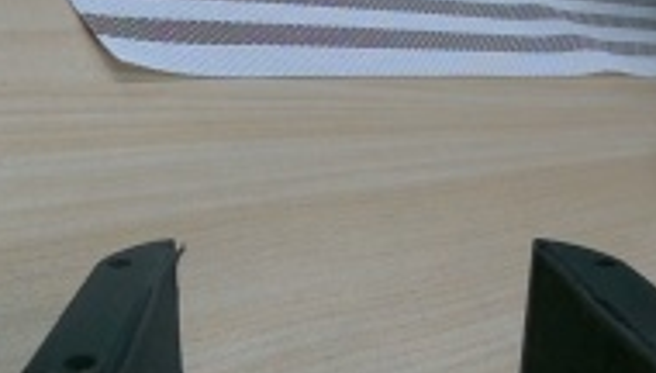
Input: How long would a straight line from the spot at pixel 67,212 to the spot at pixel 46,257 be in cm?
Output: 1.3 cm
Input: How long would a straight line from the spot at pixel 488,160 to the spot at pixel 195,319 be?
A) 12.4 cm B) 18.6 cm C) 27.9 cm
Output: A) 12.4 cm
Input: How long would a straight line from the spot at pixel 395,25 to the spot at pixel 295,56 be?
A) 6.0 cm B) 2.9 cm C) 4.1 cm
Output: A) 6.0 cm
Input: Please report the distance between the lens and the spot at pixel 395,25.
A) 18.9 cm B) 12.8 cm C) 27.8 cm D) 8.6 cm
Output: C) 27.8 cm
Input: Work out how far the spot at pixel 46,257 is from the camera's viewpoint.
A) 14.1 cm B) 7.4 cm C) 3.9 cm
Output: A) 14.1 cm
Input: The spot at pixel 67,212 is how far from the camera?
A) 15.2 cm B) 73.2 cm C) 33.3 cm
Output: A) 15.2 cm
